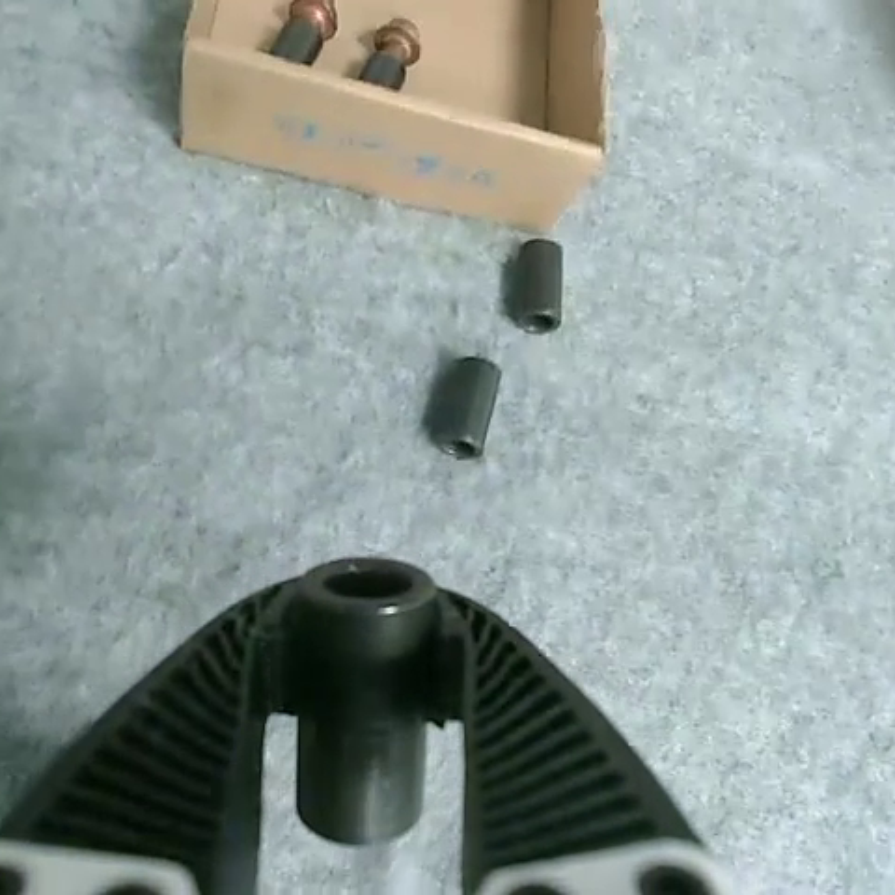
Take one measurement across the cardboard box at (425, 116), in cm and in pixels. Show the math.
Real size ≈ 15.7 cm
Opposite edges: (179, 116), (606, 116)
Size in the image = 606 - 179 = 427 px
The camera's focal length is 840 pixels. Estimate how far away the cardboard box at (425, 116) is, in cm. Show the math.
Distance = focal length · real size / size in the image = 840 · 15.7 / 427 = 30.9 cm
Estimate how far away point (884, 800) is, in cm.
30.0
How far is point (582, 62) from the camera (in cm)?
34.1
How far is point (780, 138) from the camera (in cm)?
40.9
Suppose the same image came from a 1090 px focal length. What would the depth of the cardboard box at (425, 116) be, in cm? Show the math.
Distance = focal length · real size / size in the image = 1090 · 15.7 / 427 = 40.1 cm
